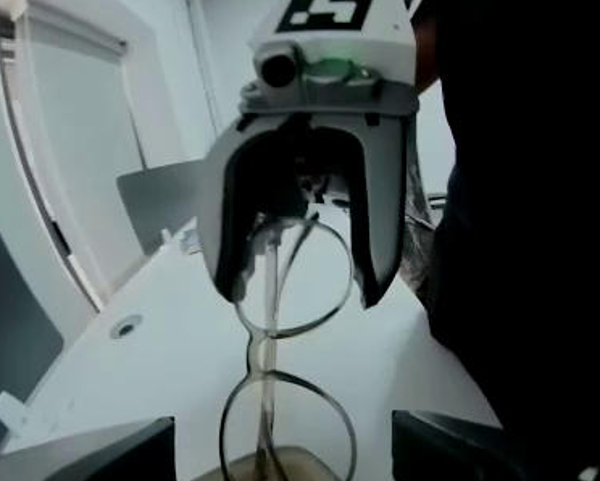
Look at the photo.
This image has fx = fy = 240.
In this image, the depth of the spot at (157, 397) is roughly 210 millimeters.
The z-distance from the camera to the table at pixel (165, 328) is 332 millimeters.
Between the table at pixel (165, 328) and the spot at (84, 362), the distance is 151 millimeters.
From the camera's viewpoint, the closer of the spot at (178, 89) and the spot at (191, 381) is the spot at (191, 381).
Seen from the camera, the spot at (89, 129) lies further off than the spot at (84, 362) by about 479 millimeters.
